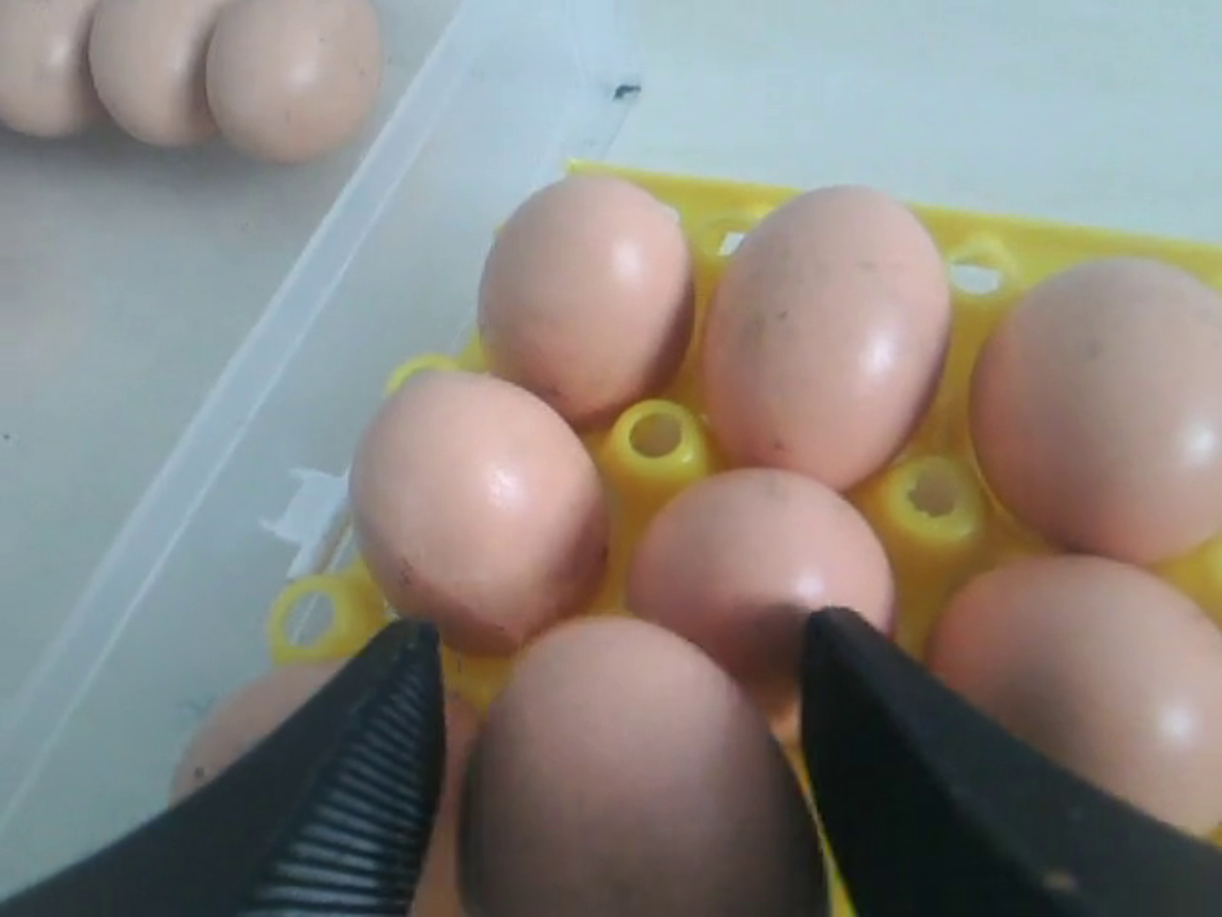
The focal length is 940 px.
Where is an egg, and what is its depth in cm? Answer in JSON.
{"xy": [634, 791], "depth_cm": 9.4}
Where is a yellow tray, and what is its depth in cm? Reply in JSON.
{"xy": [930, 511], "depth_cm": 15.5}
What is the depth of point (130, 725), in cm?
20.5
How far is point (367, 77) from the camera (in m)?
0.249
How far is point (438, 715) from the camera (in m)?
0.115
